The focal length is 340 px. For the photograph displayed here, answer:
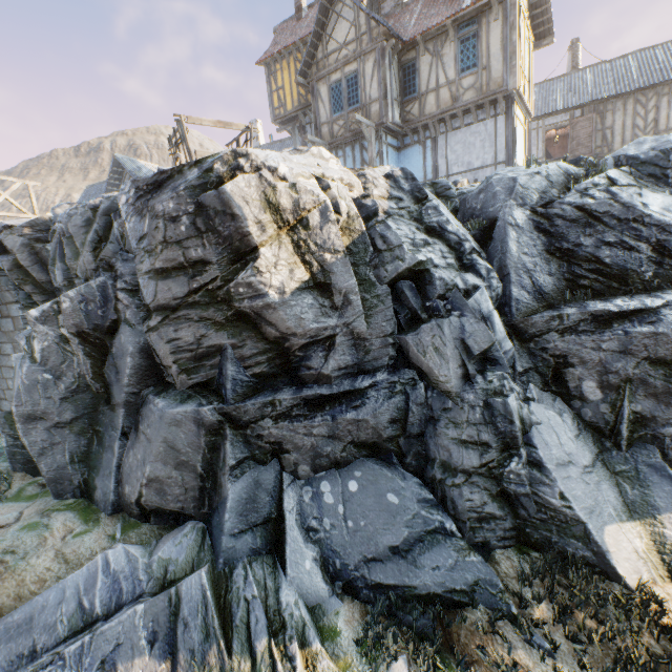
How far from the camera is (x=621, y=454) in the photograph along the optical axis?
659 centimetres

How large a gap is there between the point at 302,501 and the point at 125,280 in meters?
5.70

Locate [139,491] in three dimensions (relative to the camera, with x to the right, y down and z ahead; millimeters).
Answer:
(-3864, 3060, 6594)

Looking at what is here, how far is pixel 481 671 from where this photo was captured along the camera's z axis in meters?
4.54

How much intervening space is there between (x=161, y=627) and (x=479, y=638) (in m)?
4.51

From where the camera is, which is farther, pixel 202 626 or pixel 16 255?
pixel 16 255

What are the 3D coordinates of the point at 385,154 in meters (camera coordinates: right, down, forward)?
(2.26, -8.21, 15.23)

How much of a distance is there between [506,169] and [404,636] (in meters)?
10.3

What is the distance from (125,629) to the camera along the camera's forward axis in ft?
15.4

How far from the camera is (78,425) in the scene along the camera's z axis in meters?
7.43

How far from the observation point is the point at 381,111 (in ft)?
47.0

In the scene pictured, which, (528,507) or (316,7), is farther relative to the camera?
(316,7)

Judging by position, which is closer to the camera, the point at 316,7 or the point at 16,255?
the point at 16,255

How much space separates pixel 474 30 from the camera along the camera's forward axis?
41.9 ft

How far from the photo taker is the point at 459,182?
10.6 meters

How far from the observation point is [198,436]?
6367 millimetres

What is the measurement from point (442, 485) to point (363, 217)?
5.38 m

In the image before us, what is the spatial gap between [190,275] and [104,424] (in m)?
3.92

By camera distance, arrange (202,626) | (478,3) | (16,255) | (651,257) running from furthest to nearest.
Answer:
(478,3) → (16,255) → (651,257) → (202,626)

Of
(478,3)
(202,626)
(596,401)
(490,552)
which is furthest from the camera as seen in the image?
(478,3)

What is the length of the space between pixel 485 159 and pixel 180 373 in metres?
14.3

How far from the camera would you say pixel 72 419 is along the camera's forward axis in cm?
740

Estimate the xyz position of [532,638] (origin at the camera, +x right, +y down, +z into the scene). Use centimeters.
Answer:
(277, 426, 472)
